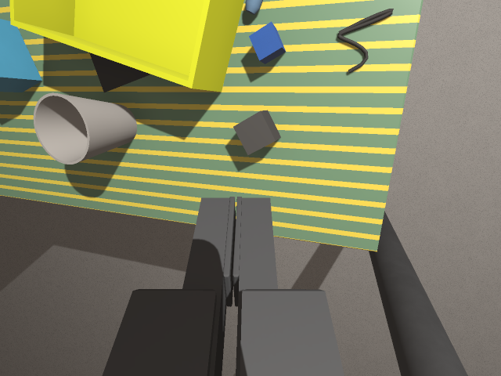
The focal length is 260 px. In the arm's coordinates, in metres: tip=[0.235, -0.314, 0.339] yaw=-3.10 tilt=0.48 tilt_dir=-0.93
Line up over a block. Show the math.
Block: at (257, 131)
Spot straight below the gripper: (302, 137)
Error right in the image ≈ -0.050 m
Error up in the image ≈ 0.008 m
Image right, in the arm's axes = (cos(yaw), sin(yaw)) = (cos(-3.10), sin(-3.10)) = (-0.999, -0.042)
Image up, in the arm's axes = (-sin(yaw), cos(yaw)) = (0.042, -0.999)
Move = error right * image right + error up * image up = -0.050 * (-0.999, -0.042) + 0.008 * (0.042, -0.999) = (0.050, -0.006) m
Goal = tip + move = (0.235, -0.314) + (0.050, -0.006) = (0.285, -0.320) m
Length of the move = sqrt(0.050^2 + (-0.006)^2) = 0.050 m
Lined up to begin with (within 0.02 m)? 0.050 >= 0.02, so no
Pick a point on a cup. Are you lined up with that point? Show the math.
Cup: at (70, 129)
Spot straight below the gripper: (302, 137)
Error right in the image ≈ -0.310 m
Error up in the image ≈ 0.004 m
Image right, in the arm's axes = (cos(yaw), sin(yaw)) = (cos(-3.10), sin(-3.10)) = (-0.999, -0.042)
Image up, in the arm's axes = (-sin(yaw), cos(yaw)) = (0.042, -0.999)
Move = error right * image right + error up * image up = -0.310 * (-0.999, -0.042) + 0.004 * (0.042, -0.999) = (0.310, 0.009) m
Goal = tip + move = (0.235, -0.314) + (0.310, 0.009) = (0.545, -0.305) m
Length of the move = sqrt(0.310^2 + 0.009^2) = 0.310 m
Lined up (within 0.02 m)? 0.310 >= 0.02, so no
